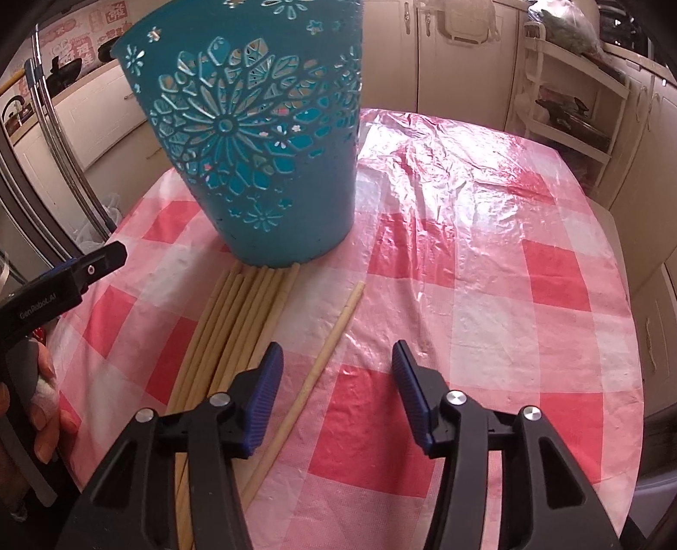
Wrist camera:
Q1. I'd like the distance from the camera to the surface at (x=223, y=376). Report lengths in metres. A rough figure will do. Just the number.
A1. 0.12

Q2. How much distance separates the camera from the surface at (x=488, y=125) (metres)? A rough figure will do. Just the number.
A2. 0.81

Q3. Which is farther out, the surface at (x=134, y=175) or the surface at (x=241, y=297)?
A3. surface at (x=134, y=175)

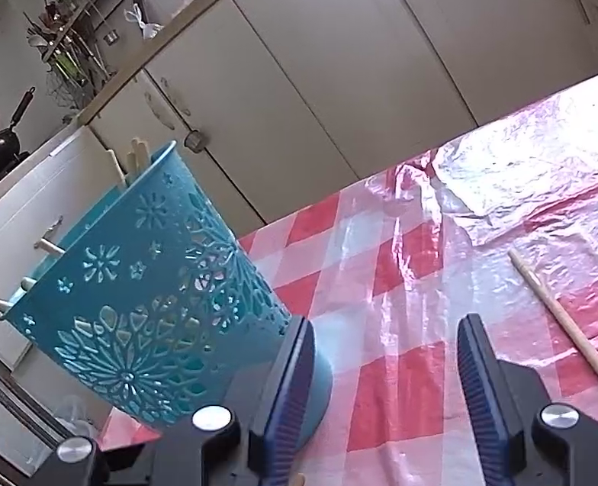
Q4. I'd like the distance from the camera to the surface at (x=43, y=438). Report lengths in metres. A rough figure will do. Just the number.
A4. 0.65

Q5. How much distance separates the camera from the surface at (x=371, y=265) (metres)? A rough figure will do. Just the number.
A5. 0.33

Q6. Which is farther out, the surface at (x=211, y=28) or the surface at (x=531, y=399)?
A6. surface at (x=211, y=28)

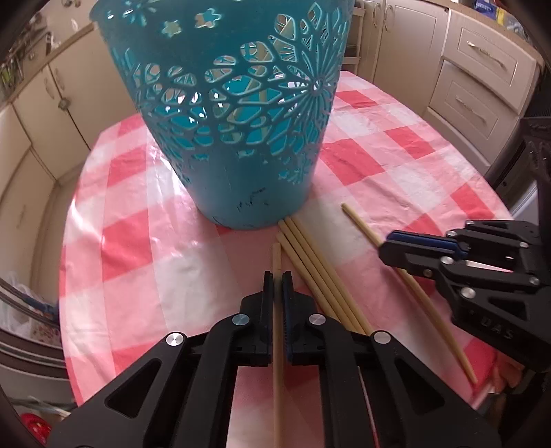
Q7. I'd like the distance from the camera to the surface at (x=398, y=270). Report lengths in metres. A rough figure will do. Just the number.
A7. 0.13

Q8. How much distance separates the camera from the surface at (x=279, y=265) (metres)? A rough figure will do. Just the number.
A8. 0.14

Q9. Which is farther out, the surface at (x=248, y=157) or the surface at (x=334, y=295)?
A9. surface at (x=334, y=295)

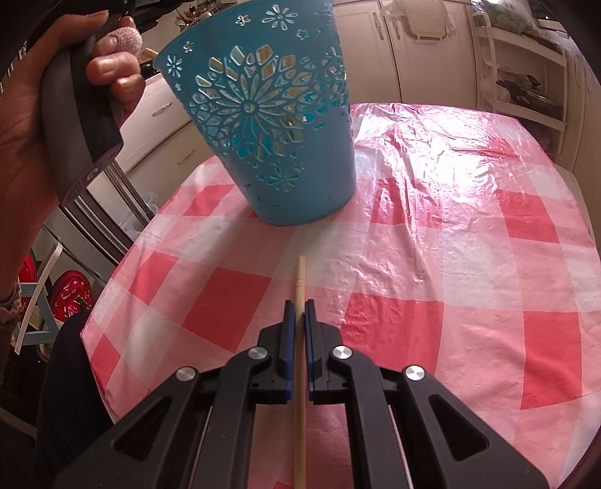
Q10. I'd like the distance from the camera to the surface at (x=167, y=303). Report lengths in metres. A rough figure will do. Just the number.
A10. 0.17

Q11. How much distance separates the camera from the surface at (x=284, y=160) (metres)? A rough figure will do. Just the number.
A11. 0.14

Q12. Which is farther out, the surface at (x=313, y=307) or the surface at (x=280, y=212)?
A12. surface at (x=280, y=212)

